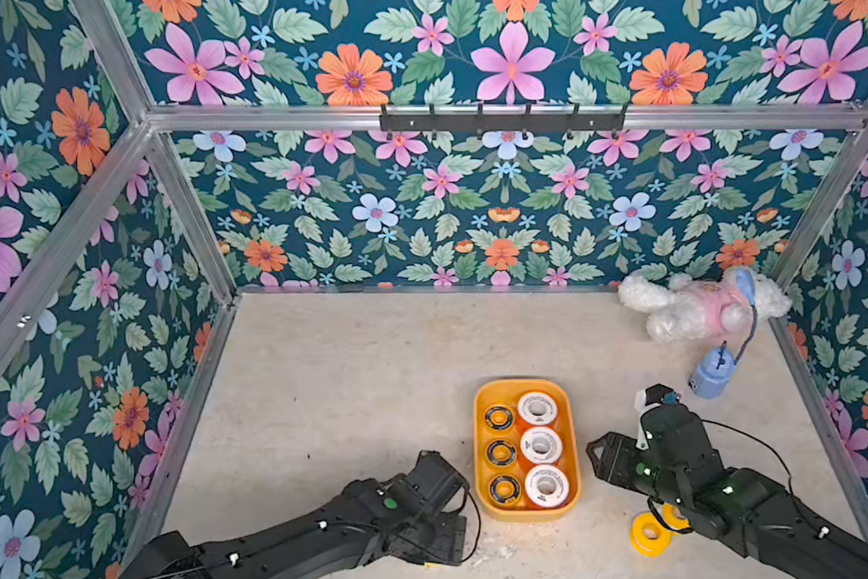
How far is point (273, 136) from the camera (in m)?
0.989
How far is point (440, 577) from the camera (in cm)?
86.1
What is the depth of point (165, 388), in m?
1.057
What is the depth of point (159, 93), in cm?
93.1
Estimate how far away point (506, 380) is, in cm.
107.3
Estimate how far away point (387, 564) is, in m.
0.868
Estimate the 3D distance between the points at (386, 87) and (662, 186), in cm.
53.2
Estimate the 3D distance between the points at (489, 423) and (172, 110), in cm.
74.5
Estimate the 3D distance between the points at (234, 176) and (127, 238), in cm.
21.7
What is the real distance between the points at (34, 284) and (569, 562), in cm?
80.9
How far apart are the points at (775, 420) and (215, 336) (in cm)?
110.9
